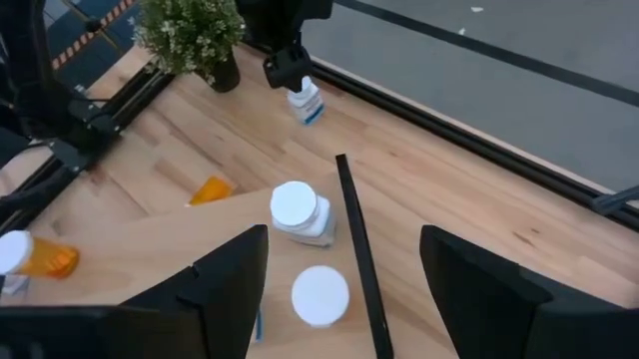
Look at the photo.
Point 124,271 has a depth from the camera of 368 millimeters.
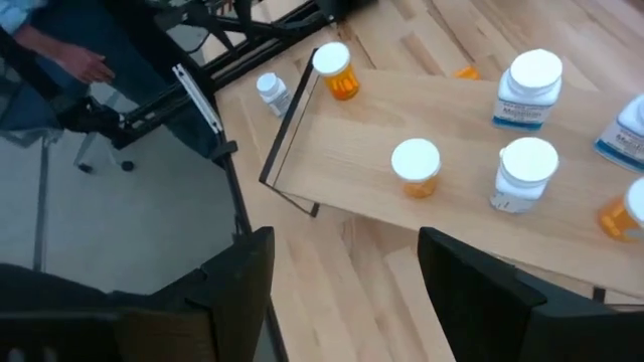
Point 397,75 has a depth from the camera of 427 millimeters.
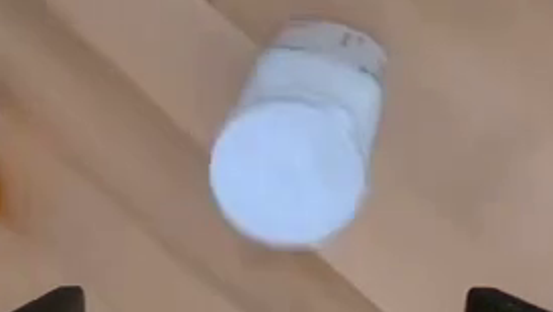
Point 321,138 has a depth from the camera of 151 millimeters.
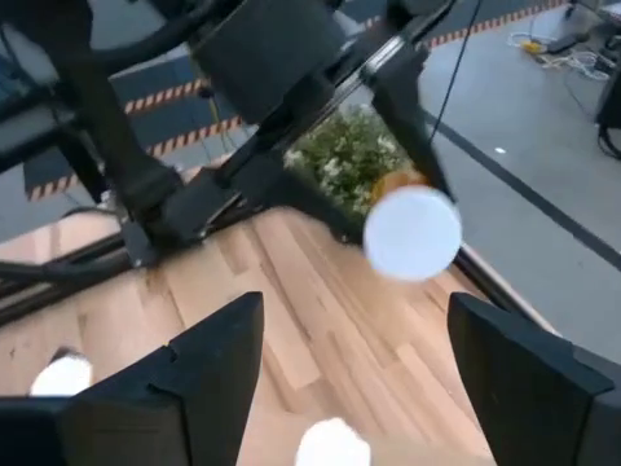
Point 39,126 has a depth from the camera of 870 millimeters.
